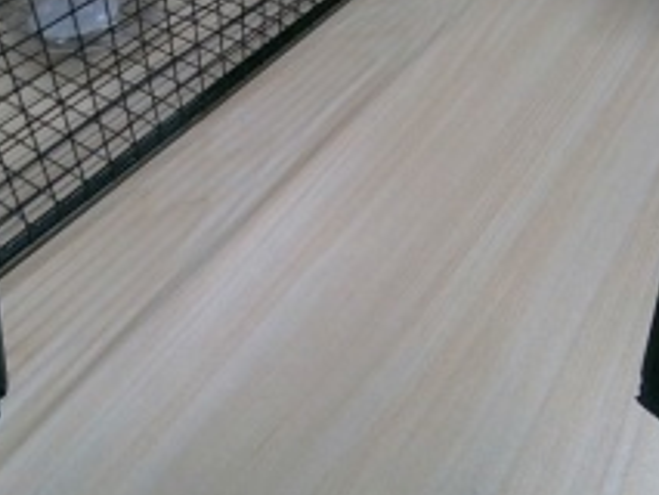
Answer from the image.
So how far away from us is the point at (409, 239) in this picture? roughly 24.2 cm
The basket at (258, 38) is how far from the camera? roughly 31.7 cm
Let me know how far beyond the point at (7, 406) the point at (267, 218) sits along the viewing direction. roughly 5.5 cm
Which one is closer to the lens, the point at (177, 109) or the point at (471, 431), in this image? the point at (471, 431)
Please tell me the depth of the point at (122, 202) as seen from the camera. roughly 24.5 cm
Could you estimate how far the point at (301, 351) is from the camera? roughly 20.9 cm
